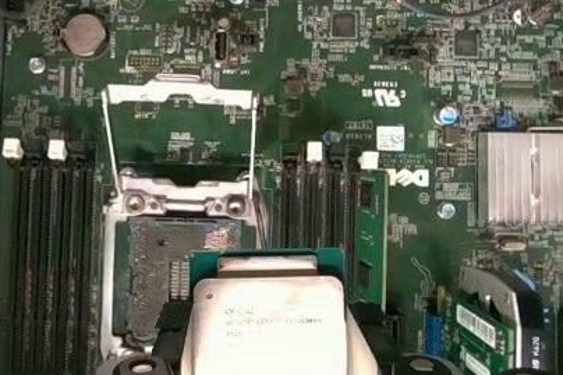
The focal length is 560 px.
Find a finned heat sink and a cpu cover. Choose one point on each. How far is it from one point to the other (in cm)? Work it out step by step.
Finned heat sink: pixel (527, 177), depth ≈ 24.8 cm
Cpu cover: pixel (180, 94), depth ≈ 26.1 cm
Difference across the image ≈ 16.2 cm
Depth difference = 26.1 − 24.8 = 1.3 cm
Distance = √(difference across the image² + depth difference²) = √(16.2² + 1.3²) = 16.3 cm
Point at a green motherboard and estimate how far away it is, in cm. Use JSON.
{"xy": [382, 70], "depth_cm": 26.2}
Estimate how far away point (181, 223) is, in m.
0.254
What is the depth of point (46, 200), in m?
0.256
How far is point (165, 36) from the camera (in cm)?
26.4
